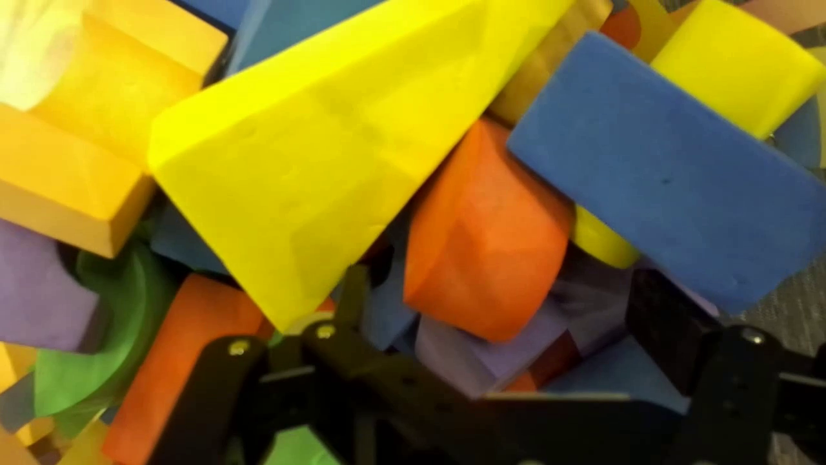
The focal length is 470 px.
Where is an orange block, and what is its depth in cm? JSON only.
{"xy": [487, 239], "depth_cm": 13.2}
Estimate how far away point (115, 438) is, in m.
0.18
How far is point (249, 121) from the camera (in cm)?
11.5
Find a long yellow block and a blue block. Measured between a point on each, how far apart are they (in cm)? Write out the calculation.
Long yellow block: at (310, 162), depth ≈ 12.6 cm
Blue block: at (671, 168), depth ≈ 11.9 cm
Offset across the image ≈ 9.2 cm
Depth offset = 12.6 - 11.9 = 0.7 cm
Distance = √(offset across the image² + depth offset²) = √(9.2² + 0.7²) = 9.2 cm
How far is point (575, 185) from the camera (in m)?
0.13
